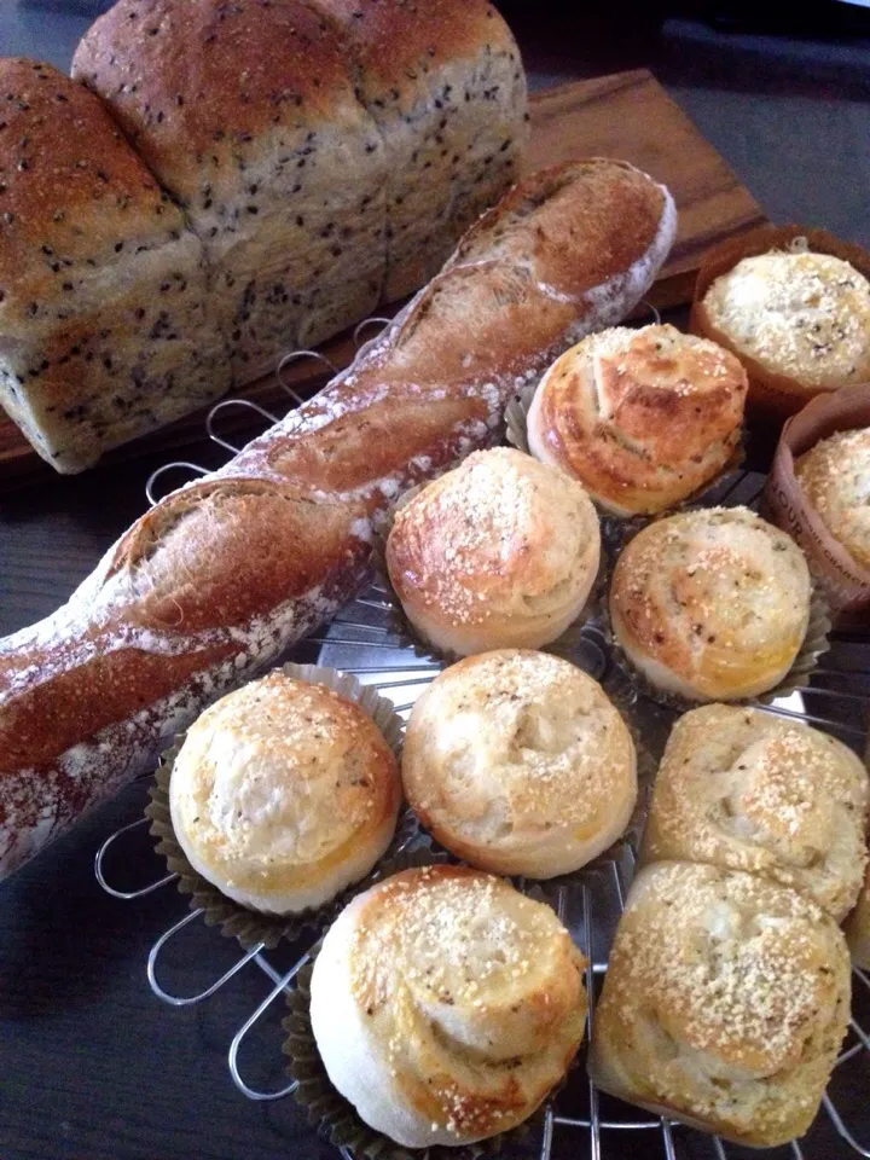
### What's the grasp width for the round bun seen at <446, 1004>?
2.6 inches.

### Width of the sesame seed bread loaf seen at <721, 1003> please.
2.8 inches.

### Work out how far the round bun seen at <446, 1004> is from the sesame seed bread loaf seen at <721, 1003>.
2.6 inches.

### Teleop here, how wide is the paper cupcake liner seen at <307, 918> so I can set the jaws?
3.0 inches.

### Please report the distance between the lens and the round bun seen at <446, 1004>.
13.3 inches.

